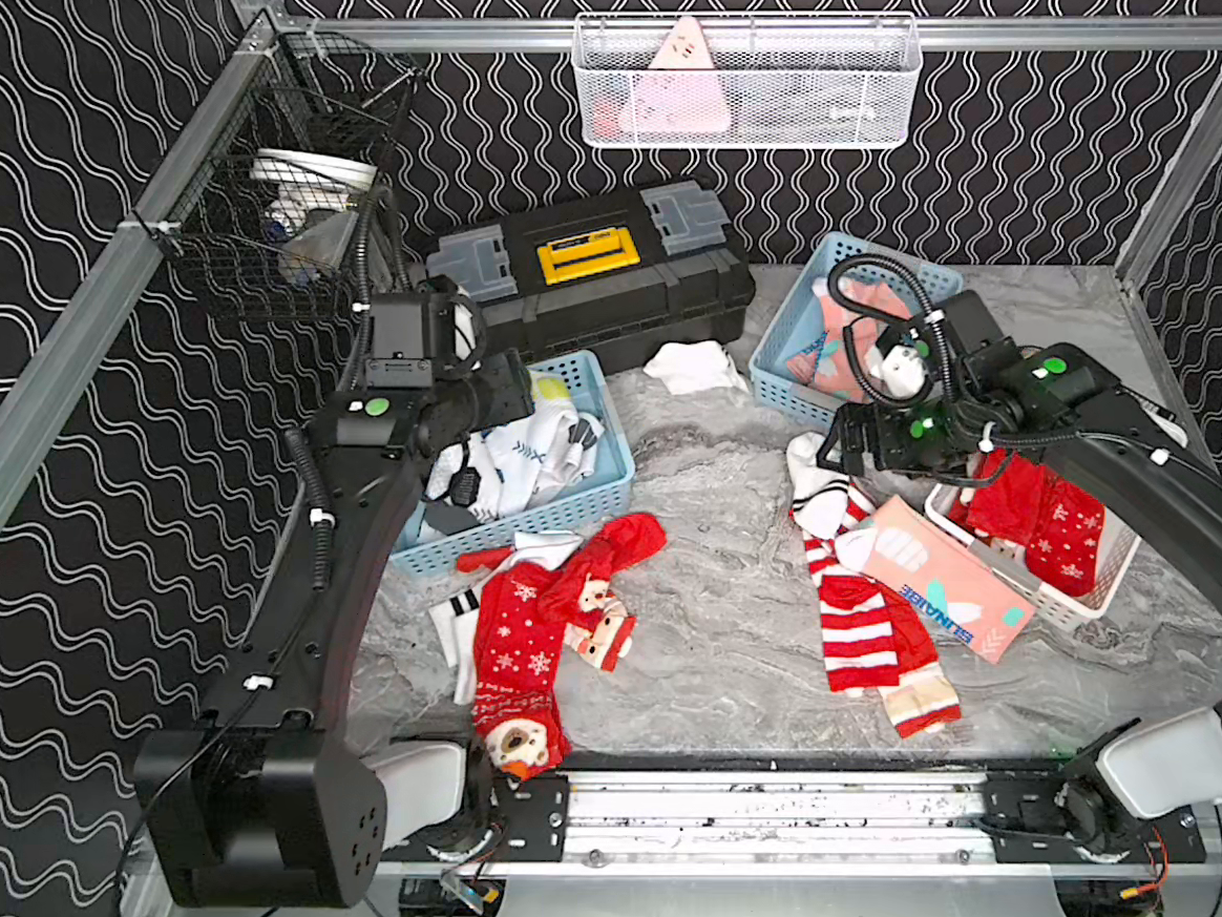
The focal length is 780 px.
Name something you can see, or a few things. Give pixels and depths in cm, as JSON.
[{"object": "pink triangle card", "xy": [680, 92], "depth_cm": 88.2}]
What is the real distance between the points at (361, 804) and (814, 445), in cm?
67.1
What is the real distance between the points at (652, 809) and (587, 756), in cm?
8.4
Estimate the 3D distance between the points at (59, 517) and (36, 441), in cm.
9.5
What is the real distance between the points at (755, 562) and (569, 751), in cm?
28.3
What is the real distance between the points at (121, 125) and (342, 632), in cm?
56.2
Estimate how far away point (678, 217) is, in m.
1.037
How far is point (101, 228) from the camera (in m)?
0.693
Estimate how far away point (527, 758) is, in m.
0.765
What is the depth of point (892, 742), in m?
0.811
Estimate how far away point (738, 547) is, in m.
0.939
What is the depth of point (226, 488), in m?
0.870
